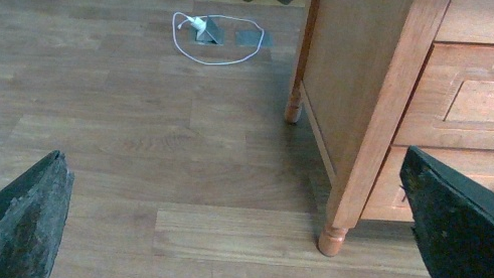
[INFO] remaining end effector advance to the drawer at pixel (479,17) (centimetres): 32
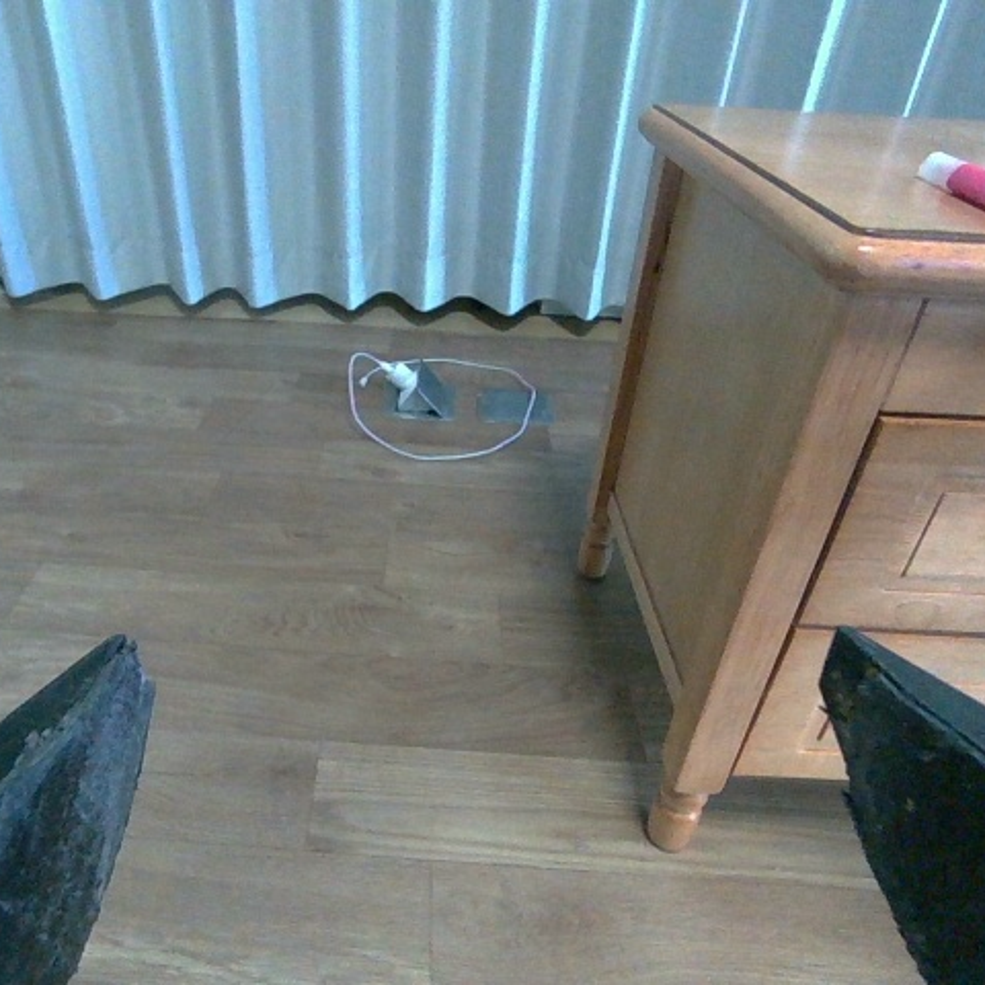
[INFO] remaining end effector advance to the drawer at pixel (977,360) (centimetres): 31
